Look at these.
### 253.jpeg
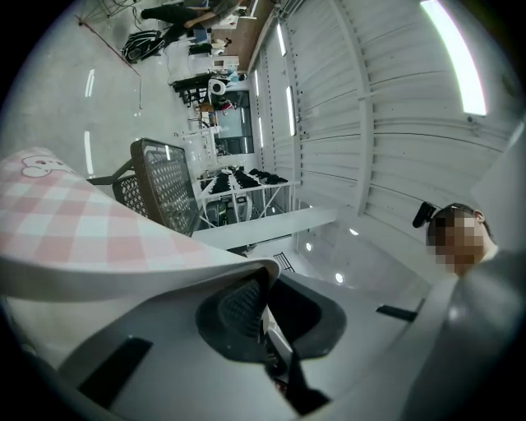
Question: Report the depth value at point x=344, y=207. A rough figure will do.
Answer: I'd say 2.0 m.

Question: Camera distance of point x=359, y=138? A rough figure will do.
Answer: Somewhere near 1.5 m.

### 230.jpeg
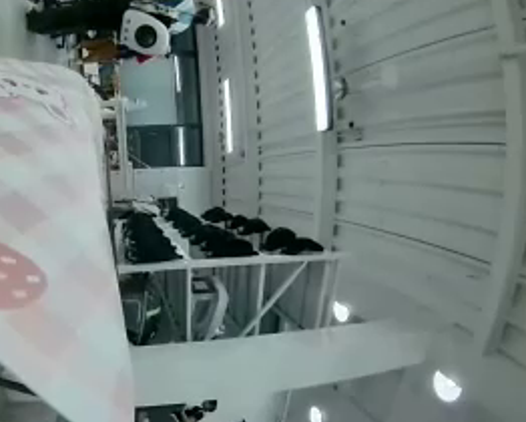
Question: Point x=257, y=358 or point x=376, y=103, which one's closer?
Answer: Going with point x=257, y=358.

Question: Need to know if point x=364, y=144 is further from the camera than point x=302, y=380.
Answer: Yes

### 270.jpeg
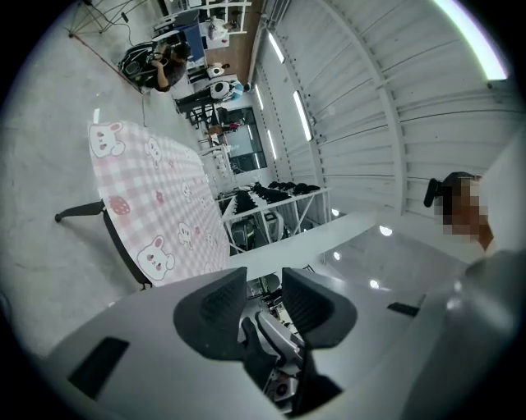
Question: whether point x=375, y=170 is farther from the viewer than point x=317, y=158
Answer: No

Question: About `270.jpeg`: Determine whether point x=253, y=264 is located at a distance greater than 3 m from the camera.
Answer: No

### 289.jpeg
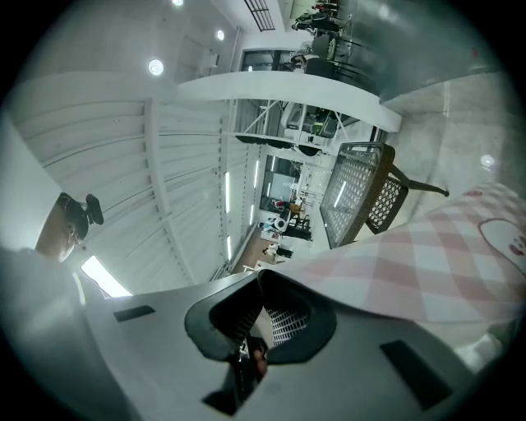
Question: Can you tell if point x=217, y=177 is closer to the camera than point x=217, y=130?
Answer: No

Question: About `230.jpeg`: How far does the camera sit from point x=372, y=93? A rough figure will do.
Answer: Looks like 2.7 m.

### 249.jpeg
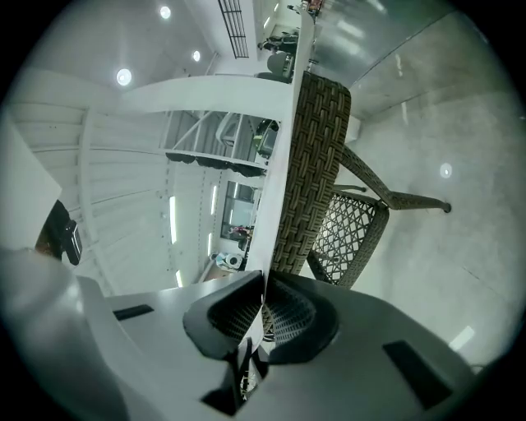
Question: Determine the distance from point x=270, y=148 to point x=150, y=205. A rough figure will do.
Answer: 2.8 m or so.

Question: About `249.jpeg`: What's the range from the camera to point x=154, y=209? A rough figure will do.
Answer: It's roughly 2.4 m from the lens.

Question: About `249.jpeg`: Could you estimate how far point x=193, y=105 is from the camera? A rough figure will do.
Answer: Its depth is about 0.9 m.

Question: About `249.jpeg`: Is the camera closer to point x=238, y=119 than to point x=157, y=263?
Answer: Yes

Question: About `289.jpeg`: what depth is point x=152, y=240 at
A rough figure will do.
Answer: 1.7 m from the camera.

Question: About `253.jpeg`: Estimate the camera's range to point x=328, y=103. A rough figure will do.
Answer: Somewhere near 1.6 m.

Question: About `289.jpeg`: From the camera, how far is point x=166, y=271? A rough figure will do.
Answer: That's 2.1 m.

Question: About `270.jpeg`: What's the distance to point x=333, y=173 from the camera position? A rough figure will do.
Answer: I'd say 2.6 m.

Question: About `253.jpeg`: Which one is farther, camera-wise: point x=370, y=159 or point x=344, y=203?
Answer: Point x=344, y=203, by depth.

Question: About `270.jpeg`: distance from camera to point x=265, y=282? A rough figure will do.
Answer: About 2.3 m.

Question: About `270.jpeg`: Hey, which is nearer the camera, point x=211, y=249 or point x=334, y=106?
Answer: point x=211, y=249

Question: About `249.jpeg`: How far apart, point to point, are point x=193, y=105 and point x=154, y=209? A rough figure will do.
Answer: They're about 2.6 m apart.

